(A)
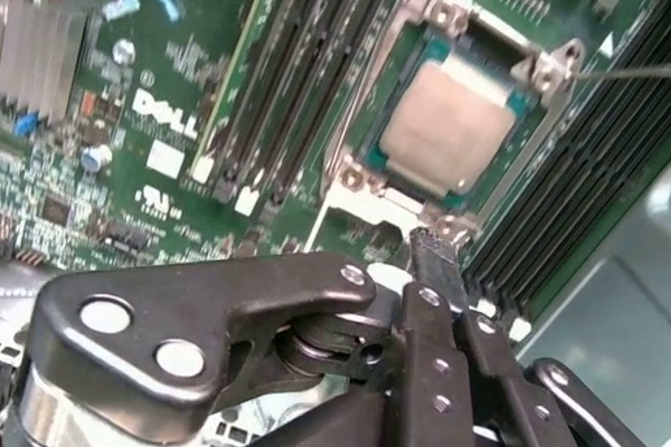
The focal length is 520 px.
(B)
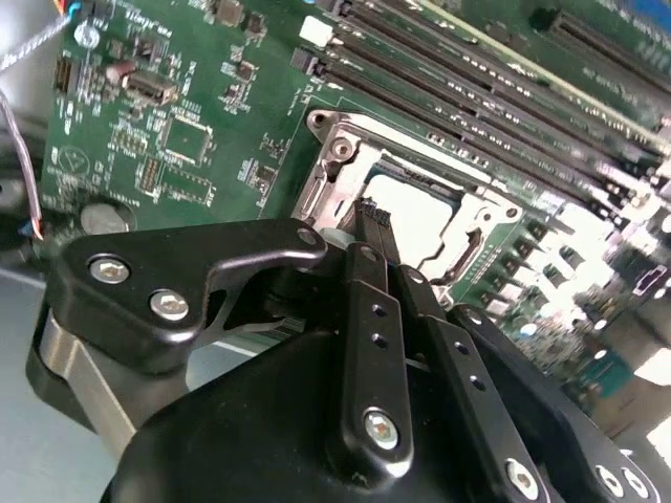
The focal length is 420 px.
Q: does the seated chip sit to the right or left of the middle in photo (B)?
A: left
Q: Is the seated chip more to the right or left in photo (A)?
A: right
